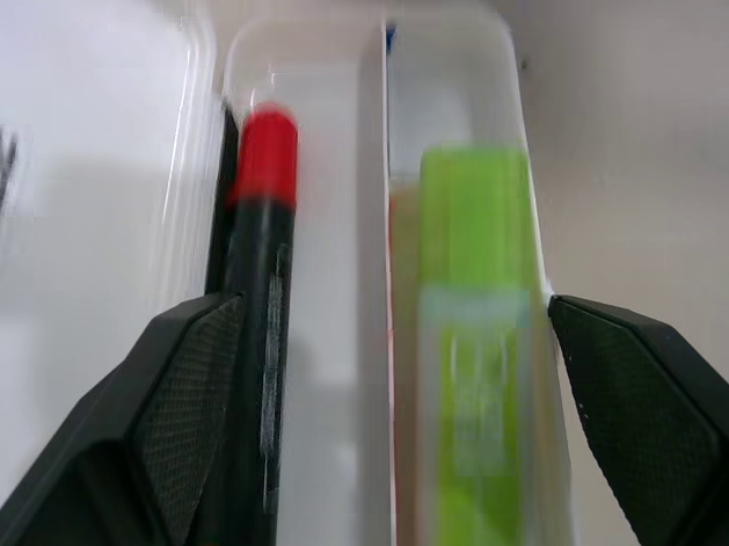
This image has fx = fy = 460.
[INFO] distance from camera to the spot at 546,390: 9.8 cm
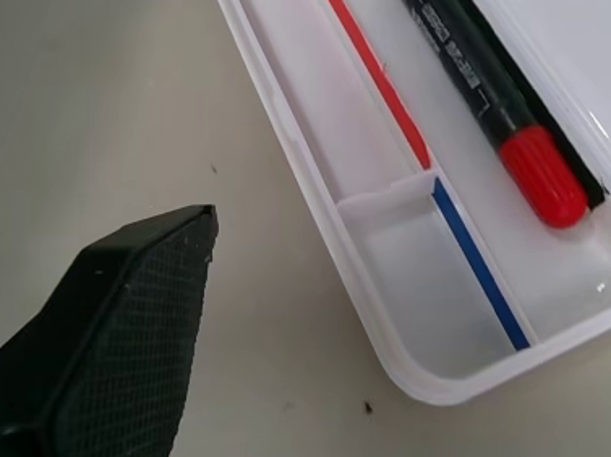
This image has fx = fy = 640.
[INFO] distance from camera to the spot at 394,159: 20.8 cm
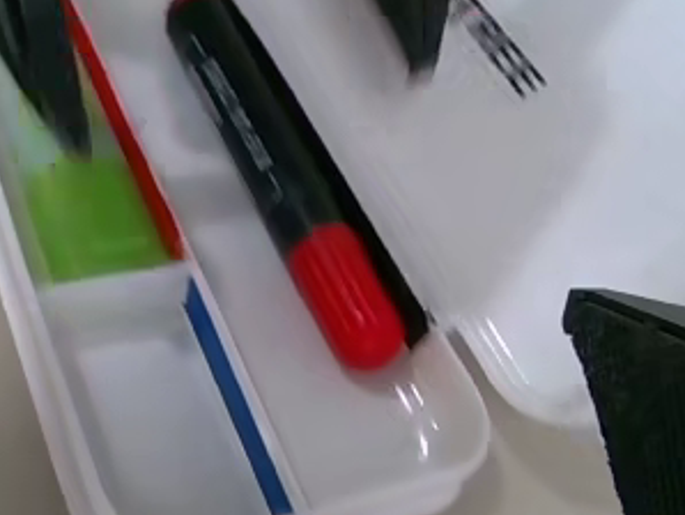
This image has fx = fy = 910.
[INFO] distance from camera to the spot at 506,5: 21.2 cm
